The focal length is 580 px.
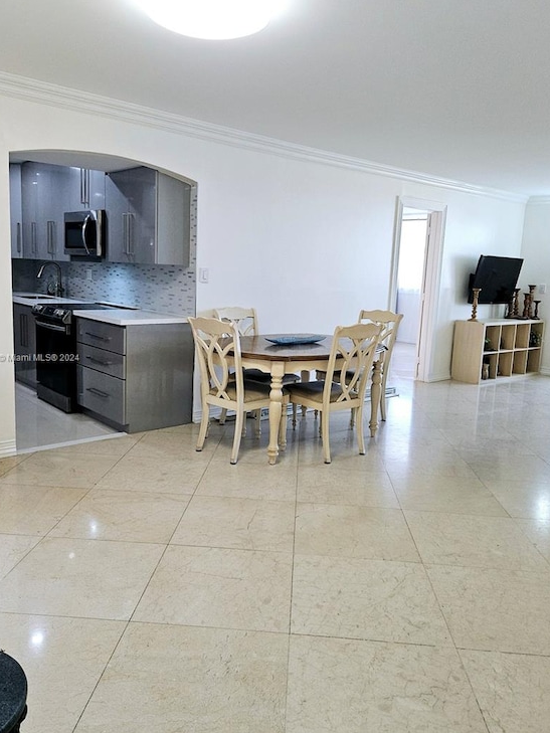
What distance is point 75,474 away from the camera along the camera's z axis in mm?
3498

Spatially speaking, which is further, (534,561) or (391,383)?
(391,383)

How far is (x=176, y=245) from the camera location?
4.51 m

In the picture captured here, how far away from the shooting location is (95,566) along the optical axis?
2.45m

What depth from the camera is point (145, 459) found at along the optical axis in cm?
381

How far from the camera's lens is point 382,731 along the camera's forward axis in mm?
1644

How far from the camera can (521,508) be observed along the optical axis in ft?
10.7

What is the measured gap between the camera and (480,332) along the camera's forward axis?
6882 mm

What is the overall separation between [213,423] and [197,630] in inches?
108

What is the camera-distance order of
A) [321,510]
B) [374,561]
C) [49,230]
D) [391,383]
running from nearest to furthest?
1. [374,561]
2. [321,510]
3. [49,230]
4. [391,383]

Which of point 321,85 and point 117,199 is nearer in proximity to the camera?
point 321,85

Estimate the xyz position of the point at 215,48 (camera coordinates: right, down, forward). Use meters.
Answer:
(-0.29, -1.56, 2.80)

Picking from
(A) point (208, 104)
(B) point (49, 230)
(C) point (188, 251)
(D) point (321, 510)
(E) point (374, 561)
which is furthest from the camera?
(B) point (49, 230)

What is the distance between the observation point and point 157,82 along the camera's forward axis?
134 inches

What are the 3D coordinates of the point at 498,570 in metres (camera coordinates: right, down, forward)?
(0.98, 0.90, 2.56)

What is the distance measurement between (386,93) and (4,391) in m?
3.02

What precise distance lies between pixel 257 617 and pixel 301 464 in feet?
5.74

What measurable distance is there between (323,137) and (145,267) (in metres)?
1.92

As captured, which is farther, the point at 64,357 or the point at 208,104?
the point at 64,357

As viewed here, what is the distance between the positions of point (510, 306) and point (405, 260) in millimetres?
2967

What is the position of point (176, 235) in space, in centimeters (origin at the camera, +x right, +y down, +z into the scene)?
(-77, -103, 450)

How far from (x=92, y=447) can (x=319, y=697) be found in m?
2.68

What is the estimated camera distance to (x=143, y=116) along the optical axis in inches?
158
